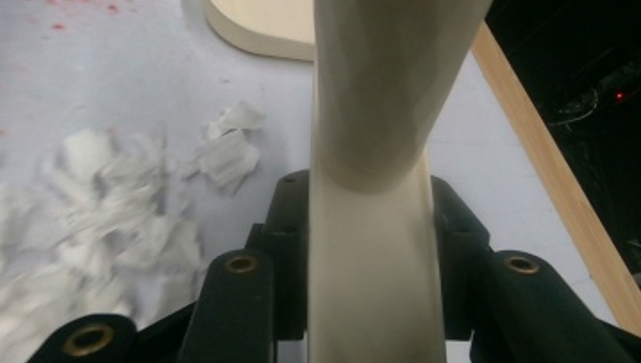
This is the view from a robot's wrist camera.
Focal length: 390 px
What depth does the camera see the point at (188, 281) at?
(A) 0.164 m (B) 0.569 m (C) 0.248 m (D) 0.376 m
A
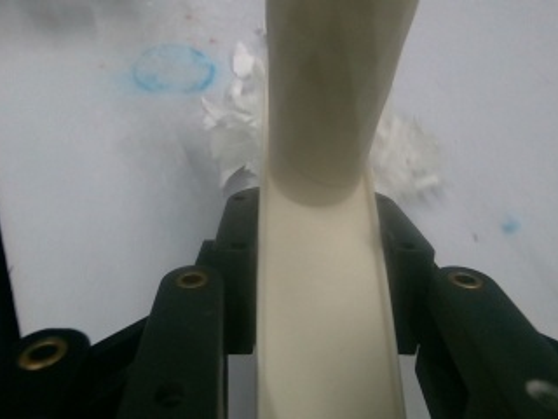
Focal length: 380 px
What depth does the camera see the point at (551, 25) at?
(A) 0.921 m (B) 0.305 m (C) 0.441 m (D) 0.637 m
B
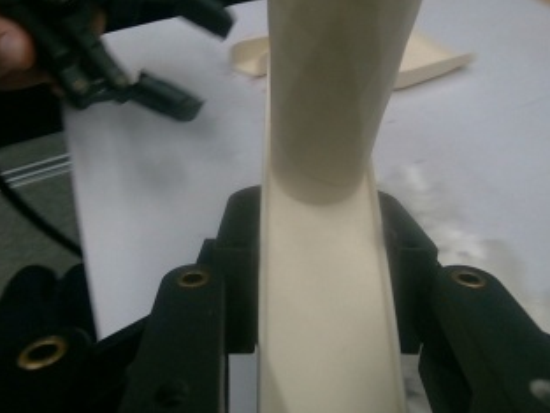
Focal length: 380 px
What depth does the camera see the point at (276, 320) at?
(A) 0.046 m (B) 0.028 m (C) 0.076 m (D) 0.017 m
C
